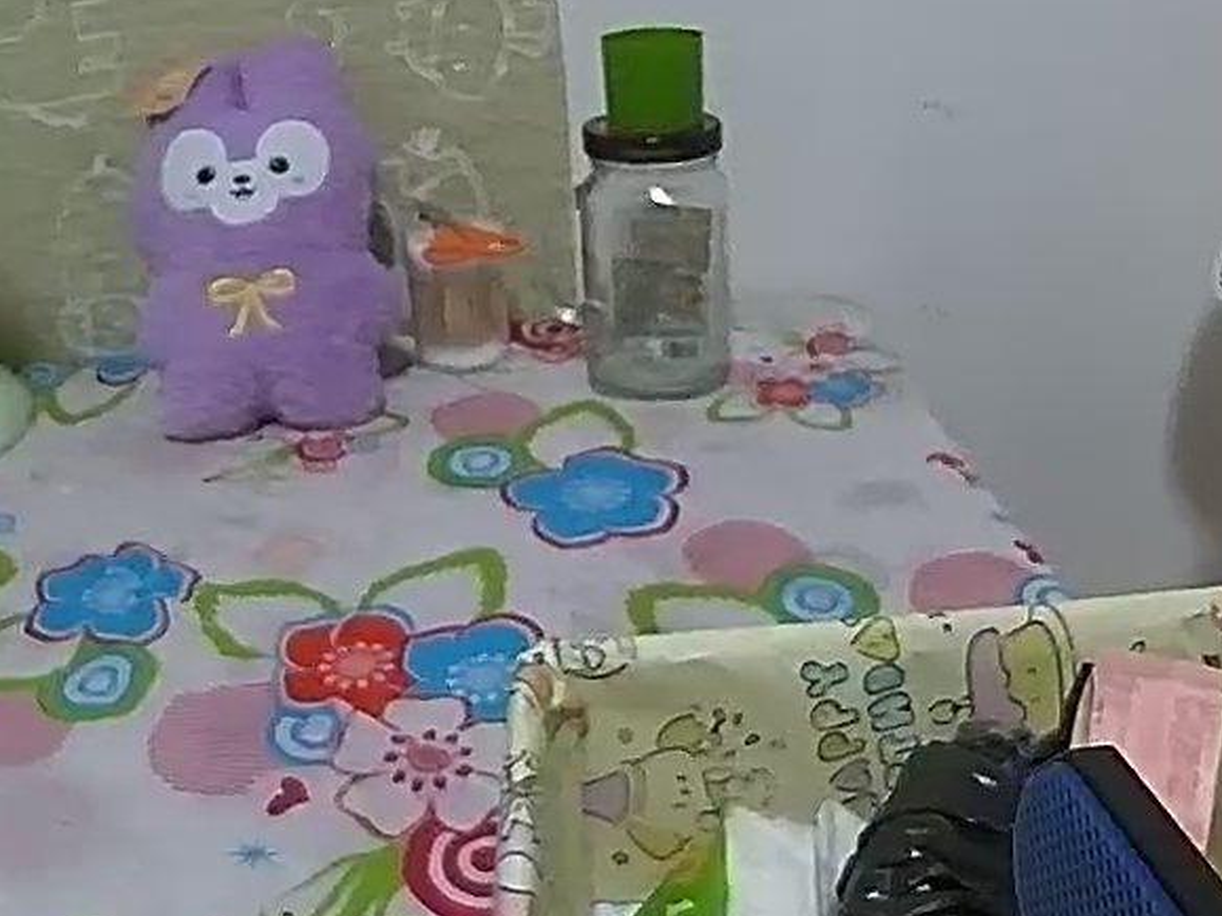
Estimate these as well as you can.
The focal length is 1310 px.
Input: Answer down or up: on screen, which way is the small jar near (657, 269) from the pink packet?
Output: up
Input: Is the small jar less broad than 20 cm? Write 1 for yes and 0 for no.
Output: 1
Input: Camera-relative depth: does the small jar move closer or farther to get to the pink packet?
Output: closer
